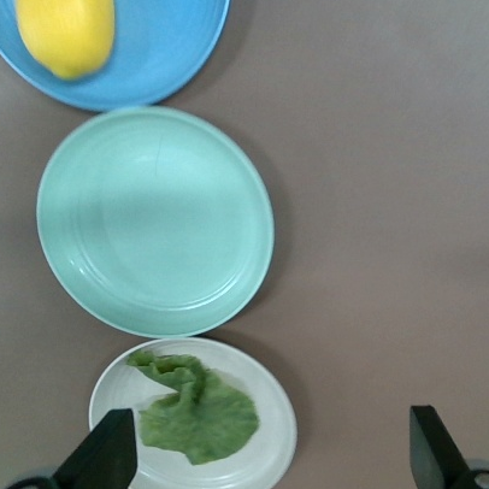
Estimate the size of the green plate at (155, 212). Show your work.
Physical span ≈ 18.3 cm
Edge pixels: (37, 222), (272, 222)
Span in the image = 272 - 37 = 235 px
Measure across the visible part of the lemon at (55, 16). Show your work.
Physical span ≈ 6.0 cm
Edge pixels: (17, 16), (113, 16)
Span in the image = 113 - 17 = 96 px
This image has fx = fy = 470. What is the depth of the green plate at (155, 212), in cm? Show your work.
Distance = focal length × physical span / span in the image = 470 × 18.3 / 235 = 36.6 cm
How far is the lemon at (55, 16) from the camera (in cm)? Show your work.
Distance = focal length × physical span / span in the image = 470 × 6.0 / 96 = 29.4 cm
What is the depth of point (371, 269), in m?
0.40
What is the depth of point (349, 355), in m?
0.43
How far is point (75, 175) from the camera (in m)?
0.36
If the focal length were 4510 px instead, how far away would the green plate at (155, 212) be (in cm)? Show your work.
Distance = focal length × physical span / span in the image = 4510 × 18.3 / 235 = 351.2 cm
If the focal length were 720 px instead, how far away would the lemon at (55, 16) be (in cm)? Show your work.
Distance = focal length × physical span / span in the image = 720 × 6.0 / 96 = 45.0 cm
